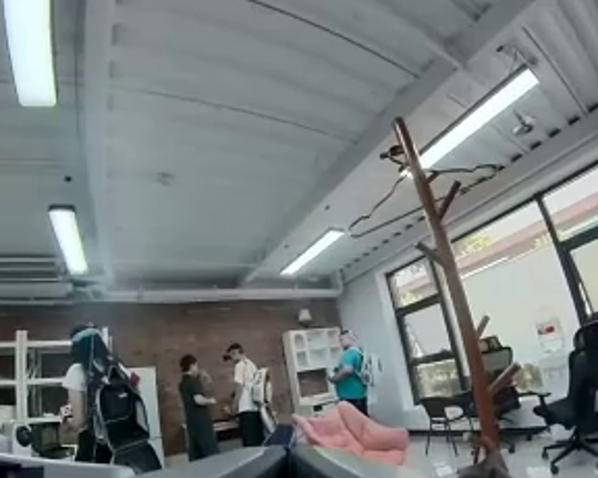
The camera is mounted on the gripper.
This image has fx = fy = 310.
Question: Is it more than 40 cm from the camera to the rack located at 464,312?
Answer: yes

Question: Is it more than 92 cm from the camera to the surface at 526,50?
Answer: yes

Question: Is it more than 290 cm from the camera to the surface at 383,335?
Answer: yes

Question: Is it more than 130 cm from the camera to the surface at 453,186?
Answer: no

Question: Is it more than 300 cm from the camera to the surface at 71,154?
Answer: no

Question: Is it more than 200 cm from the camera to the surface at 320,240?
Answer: yes

